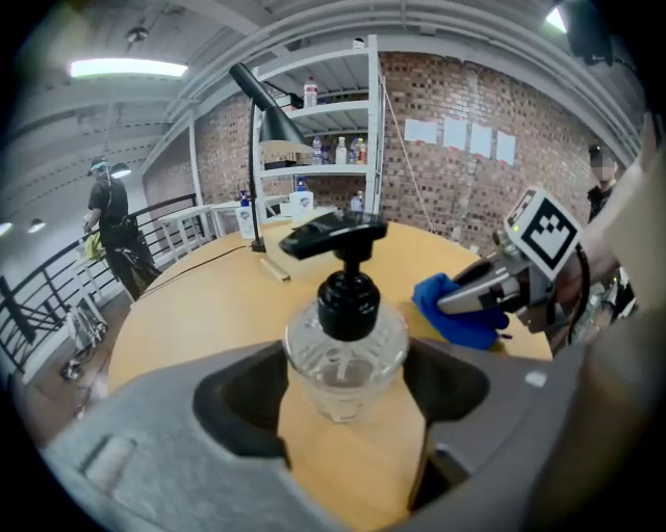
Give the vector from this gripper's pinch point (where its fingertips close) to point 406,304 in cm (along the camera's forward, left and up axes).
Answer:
(13.9, -10.5, -1.6)

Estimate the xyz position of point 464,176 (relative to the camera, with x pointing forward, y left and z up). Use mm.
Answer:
(1091, -1136, 802)

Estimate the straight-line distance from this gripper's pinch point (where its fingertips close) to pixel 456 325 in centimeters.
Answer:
16.6

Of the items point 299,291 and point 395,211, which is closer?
point 299,291

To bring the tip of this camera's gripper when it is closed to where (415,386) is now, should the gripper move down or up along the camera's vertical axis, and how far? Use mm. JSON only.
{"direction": "down", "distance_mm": 34}

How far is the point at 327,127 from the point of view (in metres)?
1.143

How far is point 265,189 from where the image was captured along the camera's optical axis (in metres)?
1.764

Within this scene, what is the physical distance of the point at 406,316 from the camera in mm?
227

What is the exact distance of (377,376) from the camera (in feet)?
0.273

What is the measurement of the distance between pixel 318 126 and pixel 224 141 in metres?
1.645

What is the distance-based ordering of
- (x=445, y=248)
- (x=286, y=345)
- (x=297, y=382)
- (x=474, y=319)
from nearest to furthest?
(x=286, y=345) < (x=297, y=382) < (x=474, y=319) < (x=445, y=248)

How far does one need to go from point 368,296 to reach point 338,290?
1.7 centimetres

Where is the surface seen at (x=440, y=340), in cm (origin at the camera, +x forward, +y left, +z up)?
(18.5, -14.1, -10.7)

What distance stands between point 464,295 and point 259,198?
4.737 ft

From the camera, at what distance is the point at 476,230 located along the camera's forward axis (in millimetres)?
1259

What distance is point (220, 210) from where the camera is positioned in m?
1.480

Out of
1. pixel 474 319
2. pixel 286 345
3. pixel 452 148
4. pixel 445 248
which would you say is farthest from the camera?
pixel 452 148

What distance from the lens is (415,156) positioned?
3.830ft

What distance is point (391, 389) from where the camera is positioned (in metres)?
0.137

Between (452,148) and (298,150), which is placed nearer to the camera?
(298,150)

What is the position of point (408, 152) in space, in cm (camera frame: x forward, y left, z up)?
(117.0, -61.9, 100.9)

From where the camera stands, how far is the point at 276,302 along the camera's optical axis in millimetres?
248

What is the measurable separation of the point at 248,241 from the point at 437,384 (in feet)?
1.846

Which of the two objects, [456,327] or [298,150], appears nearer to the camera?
[456,327]

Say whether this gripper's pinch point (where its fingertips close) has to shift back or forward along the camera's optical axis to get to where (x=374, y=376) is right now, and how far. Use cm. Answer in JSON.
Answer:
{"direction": "back", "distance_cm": 2.7}

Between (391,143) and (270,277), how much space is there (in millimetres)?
1547

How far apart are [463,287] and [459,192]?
1552 mm
